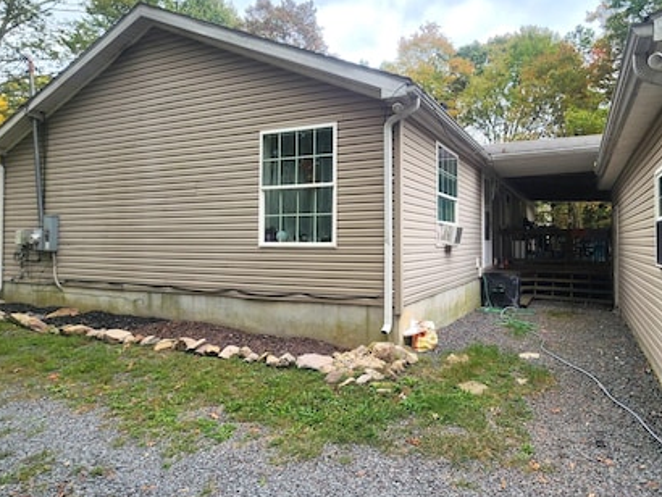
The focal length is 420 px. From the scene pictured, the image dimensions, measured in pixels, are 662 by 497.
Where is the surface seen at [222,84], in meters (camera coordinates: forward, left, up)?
(6.67, 1.58, 2.52)

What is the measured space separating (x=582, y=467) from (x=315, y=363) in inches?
113

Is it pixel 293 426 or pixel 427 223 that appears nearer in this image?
pixel 293 426

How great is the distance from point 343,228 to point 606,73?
712 inches

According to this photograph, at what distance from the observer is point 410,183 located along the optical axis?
5.40 m

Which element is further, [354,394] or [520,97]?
[520,97]

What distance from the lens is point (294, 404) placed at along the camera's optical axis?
3.93m

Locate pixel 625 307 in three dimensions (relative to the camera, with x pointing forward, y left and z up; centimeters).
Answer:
(653, -518, -104)

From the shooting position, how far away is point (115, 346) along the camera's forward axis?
6.35 metres

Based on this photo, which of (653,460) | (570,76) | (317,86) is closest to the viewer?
(653,460)

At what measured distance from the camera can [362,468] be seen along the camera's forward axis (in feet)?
9.20

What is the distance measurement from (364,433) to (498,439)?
3.33 feet

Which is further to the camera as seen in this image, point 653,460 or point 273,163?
point 273,163

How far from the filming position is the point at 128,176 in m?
7.94

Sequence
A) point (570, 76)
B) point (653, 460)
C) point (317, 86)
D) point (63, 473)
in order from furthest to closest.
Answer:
point (570, 76) > point (317, 86) > point (63, 473) > point (653, 460)

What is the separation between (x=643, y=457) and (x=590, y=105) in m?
19.2

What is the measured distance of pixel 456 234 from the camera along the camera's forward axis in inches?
267

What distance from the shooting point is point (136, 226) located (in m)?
7.82

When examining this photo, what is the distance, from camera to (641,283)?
15.8 ft

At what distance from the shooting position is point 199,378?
15.7 feet

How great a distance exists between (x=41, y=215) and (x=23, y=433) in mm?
6417

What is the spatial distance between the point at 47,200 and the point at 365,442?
28.3 ft

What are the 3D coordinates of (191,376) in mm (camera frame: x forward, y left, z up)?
(4895, 1423, -1362)
